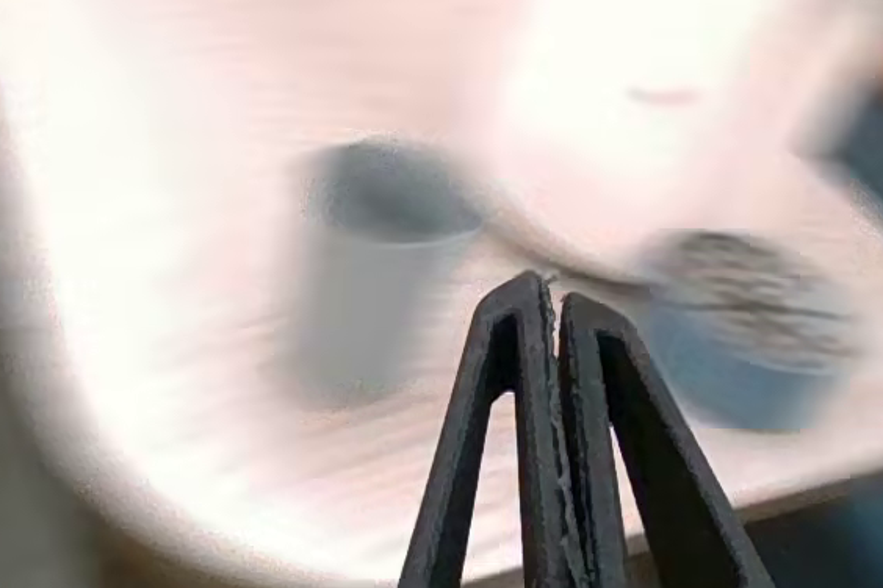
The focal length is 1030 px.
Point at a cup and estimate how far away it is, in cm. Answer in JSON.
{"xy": [362, 244], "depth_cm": 44.5}
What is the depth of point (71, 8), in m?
0.73
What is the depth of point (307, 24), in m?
0.81
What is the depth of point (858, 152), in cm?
153.2
